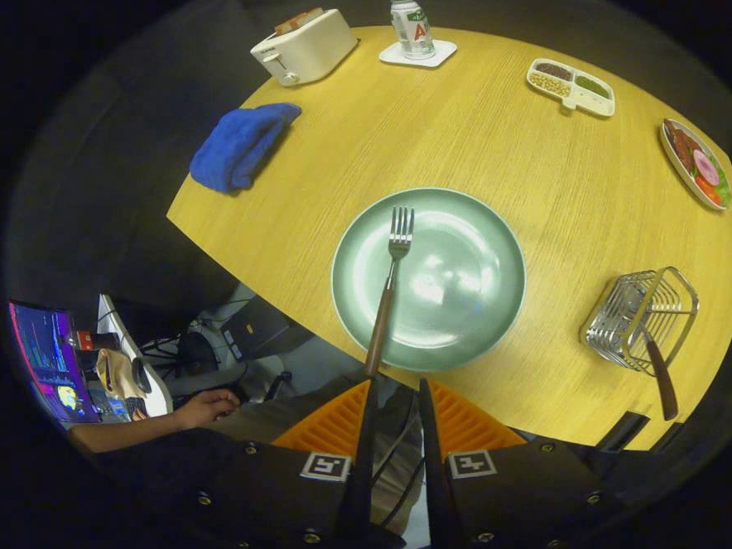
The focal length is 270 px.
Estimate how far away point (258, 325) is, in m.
0.73
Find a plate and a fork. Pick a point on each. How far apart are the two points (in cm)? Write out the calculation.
Plate: at (459, 273), depth ≈ 28.7 cm
Fork: at (400, 238), depth ≈ 30.3 cm
Gap across the image ≈ 7.8 cm
Depth gap = 30.3 − 28.7 = 1.6 cm
Total distance = √(gap across the image² + depth gap²) = √(7.8² + 1.6²) = 8.0 cm
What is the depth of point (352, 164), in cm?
34.5
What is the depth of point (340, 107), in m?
0.37
